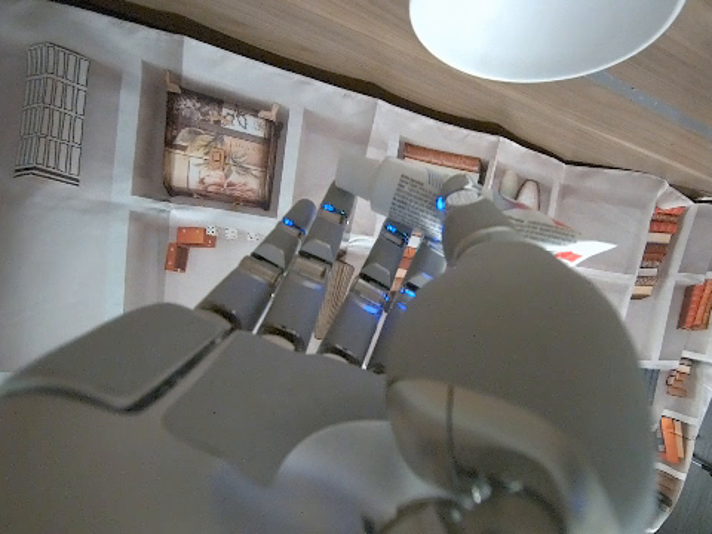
How far away from the viewer does the bowl @ <540, 36> sit?

22.0 cm.

How far away from the viewer does point <505, 60> sit?

23.8 cm.

How far away from the viewer does point <169, 175> sit?

42.0 cm.

How far away from the viewer does point <706, 144> sit?

42.3 cm.

How far away from the viewer does point <76, 297> sit?

40.9 cm.

How far away from the viewer does point <645, 312> sit?

69.2 cm.

Depth reading at point <513, 54>?

23.3 cm.

